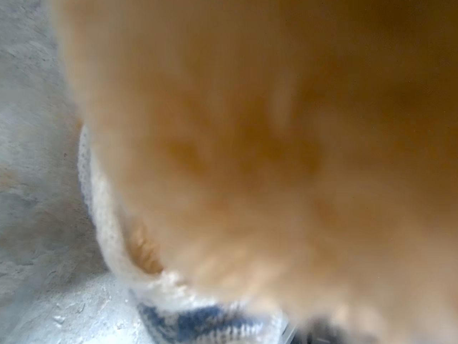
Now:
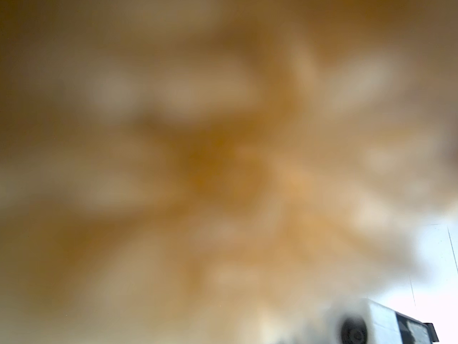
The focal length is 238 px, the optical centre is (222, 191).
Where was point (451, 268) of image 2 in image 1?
out of view
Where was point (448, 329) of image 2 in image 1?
out of view
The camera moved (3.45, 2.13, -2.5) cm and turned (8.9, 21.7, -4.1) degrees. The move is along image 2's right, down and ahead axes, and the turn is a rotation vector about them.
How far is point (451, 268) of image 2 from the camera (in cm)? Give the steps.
Same point in image 1: out of view, so can't triangulate
Depth ≈ 67.1 cm
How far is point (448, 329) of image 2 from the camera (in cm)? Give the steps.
Same point in image 1: out of view, so can't triangulate
Depth ≈ 65.2 cm
